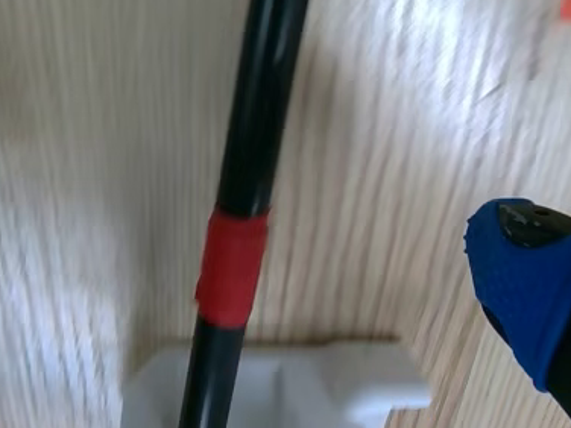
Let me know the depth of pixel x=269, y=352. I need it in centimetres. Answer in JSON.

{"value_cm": 17.3}

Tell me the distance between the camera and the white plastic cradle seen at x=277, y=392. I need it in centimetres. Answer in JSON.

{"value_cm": 16.3}

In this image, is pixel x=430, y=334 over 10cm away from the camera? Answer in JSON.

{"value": true}

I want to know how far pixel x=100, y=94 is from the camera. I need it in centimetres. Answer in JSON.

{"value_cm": 12.9}

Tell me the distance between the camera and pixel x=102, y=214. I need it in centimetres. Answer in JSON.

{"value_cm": 14.4}

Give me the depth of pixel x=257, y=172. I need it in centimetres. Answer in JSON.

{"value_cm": 11.7}

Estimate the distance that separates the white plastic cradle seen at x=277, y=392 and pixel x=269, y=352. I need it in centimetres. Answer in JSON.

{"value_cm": 1.3}

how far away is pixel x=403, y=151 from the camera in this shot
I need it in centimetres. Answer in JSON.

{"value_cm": 15.1}

